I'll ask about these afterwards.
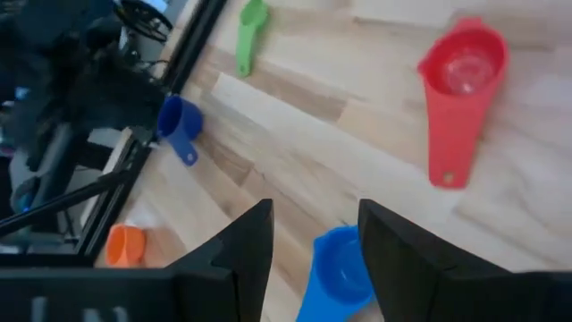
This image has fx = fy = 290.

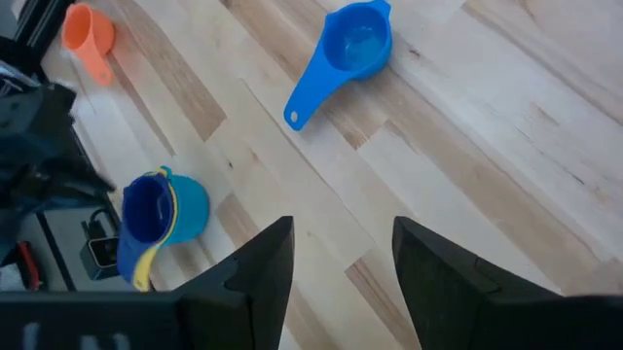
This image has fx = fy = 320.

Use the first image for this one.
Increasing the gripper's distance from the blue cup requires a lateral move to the right.
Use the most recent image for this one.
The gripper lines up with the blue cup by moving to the left.
